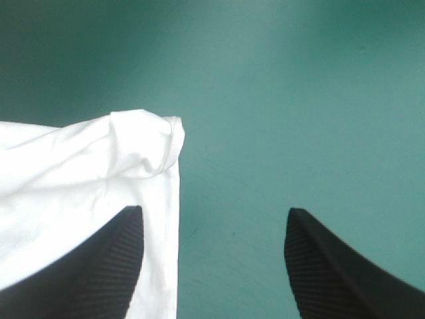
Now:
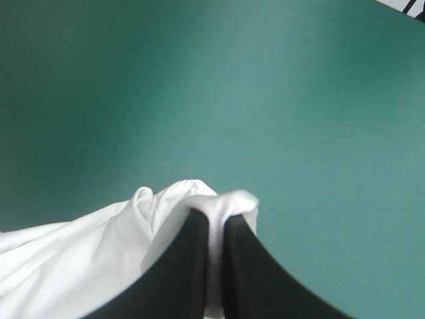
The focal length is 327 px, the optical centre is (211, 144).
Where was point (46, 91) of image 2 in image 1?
[66, 16]
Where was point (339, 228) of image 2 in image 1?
[338, 181]
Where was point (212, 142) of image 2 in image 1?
[228, 88]
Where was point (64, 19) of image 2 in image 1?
out of view
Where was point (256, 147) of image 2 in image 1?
[270, 97]
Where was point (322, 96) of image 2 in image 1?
[338, 55]
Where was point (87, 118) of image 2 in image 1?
[107, 50]
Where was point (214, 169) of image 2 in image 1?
[228, 114]
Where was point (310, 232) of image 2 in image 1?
[311, 181]
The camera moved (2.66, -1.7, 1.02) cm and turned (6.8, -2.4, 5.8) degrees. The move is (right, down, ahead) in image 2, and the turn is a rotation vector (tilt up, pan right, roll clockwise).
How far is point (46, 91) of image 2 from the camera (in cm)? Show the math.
Same point in image 1: (66, 16)
Lens distortion: small
Without the rotation = (66, 16) rotated by (-6.8, 2.4, -5.8) degrees = (77, 74)
Shift in x = 77 - 46 = 31 px
Pixels from centre = 77 - 211 = -134 px
Depth = (focal length * move right - pixels from centre * move ahead) / shift = (327 * 2.66 - (-134) * 1.02) / 31 = (869.82 - (-136.68)) / 31 = 1006.5 / 31 = 32.5 cm
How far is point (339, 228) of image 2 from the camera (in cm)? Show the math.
Same point in image 1: (338, 181)
Lens distortion: small
Without the rotation = (338, 181) rotated by (-6.8, 2.4, -5.8) degrees = (362, 208)
Shift in x = 362 - 339 = 23 px
Pixels from centre = 362 - 211 = 151 px
Depth = (focal length * move right - pixels from centre * move ahead) / shift = (327 * 2.66 - 151 * 1.02) / 23 = (869.82 - 154.02) / 23 = 715.8 / 23 = 31.1 cm
